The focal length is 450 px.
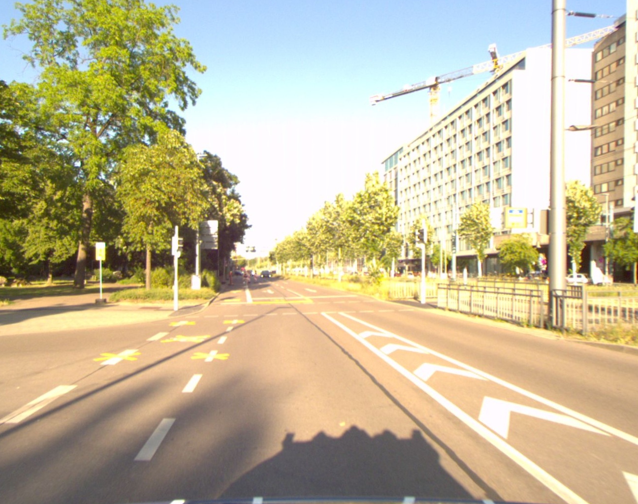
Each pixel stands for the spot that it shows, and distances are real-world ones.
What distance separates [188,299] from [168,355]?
553 inches

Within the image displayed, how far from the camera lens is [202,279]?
89.8 feet

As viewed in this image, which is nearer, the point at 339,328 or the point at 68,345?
the point at 68,345

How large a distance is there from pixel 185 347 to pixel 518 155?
7117 centimetres

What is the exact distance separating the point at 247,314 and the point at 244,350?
8.07 m

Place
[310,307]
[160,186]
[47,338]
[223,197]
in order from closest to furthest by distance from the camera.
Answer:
1. [47,338]
2. [310,307]
3. [160,186]
4. [223,197]

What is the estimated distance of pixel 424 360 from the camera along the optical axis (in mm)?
8238

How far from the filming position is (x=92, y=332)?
11938 mm

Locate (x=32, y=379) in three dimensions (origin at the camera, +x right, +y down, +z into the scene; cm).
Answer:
(-449, 198, 634)

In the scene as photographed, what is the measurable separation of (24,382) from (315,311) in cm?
1207

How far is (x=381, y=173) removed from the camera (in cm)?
2821

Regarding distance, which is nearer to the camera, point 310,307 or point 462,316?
point 462,316

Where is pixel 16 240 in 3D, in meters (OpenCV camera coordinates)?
(-28.59, -1.11, 38.66)

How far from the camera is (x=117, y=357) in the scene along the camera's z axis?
8090 millimetres

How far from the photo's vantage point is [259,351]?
9070mm

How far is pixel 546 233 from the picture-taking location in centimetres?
1133

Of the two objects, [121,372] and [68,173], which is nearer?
[121,372]

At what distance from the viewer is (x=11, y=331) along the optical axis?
11.6 meters

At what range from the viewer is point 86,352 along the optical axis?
28.8ft

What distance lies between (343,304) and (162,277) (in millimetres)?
12972

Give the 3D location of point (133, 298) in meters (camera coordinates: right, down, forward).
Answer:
(-9.40, 2.32, 21.26)

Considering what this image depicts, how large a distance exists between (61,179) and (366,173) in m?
18.9

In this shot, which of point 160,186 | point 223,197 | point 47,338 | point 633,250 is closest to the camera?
point 47,338
